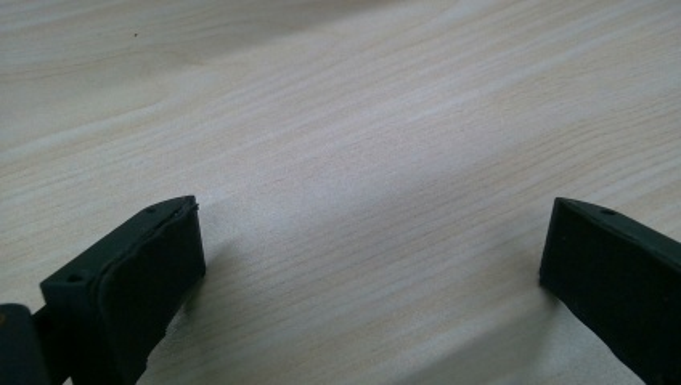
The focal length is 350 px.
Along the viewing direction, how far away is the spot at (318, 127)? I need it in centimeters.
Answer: 11.8 centimeters
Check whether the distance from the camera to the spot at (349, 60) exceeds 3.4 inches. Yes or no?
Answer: yes
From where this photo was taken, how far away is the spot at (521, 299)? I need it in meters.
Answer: 0.093 meters
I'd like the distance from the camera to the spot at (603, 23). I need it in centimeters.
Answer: 14.0 centimeters
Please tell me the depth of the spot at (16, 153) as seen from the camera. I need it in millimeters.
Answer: 115 millimeters
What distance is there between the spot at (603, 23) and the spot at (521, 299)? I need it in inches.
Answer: 4.8 inches
